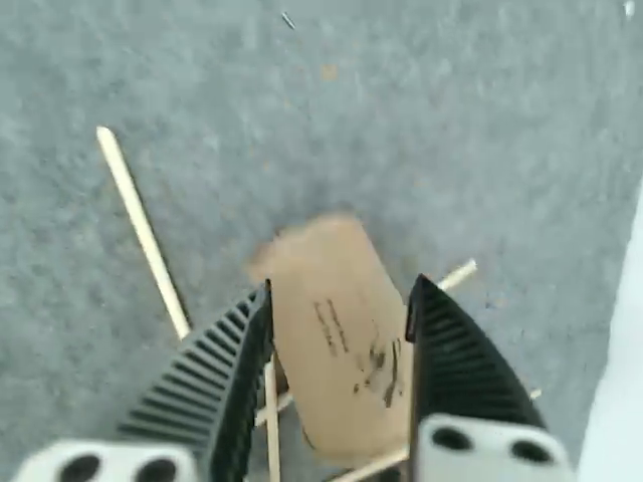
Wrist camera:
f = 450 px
Give me the direct distance from the spot at 305,455 to the spot at 123,98. Give it in inches. No need to be exact.
8 in
Depth reading at the spot at 305,455? Give it in inches. No need to be exact.
10 in
Based on this photo, what's the distance between the spot at 77,330 and the spot at 583,403? Give it in inches. No need to be exact.
14 in
In terms of distance to the camera, which is greater: the spot at 77,330 or the spot at 583,403?
the spot at 583,403
